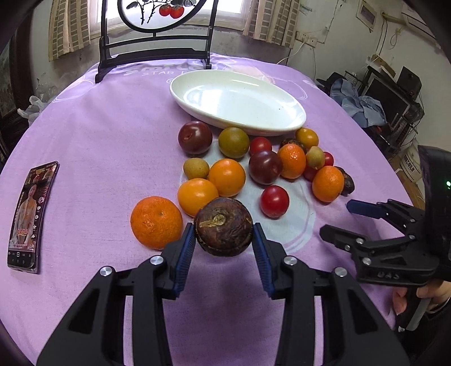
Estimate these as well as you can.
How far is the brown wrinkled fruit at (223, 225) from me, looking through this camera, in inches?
4.3 in
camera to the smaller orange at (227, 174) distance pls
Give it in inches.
6.3 in
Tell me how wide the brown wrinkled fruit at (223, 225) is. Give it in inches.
1.5 in
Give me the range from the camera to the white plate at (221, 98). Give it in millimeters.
309 mm
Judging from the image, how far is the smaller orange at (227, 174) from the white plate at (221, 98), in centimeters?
21.9 cm
